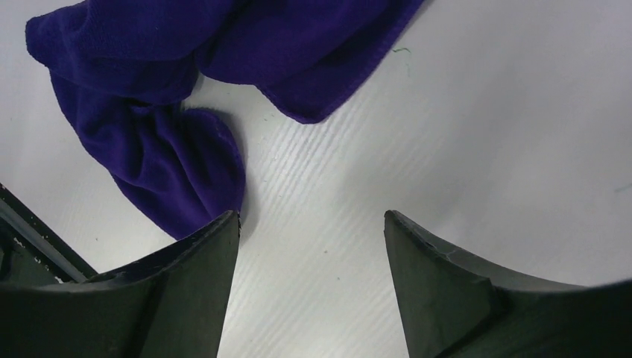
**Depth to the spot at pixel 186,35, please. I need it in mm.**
Estimated at 169 millimeters.

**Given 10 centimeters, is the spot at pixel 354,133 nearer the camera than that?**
no

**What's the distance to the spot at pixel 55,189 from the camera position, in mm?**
314 millimeters or so.

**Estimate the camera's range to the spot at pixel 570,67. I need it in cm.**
Close to 15.8 centimeters.

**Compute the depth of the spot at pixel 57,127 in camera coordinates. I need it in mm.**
Close to 297 millimeters.

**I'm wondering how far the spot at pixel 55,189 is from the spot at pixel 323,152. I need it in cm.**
My estimate is 28.1 centimeters.

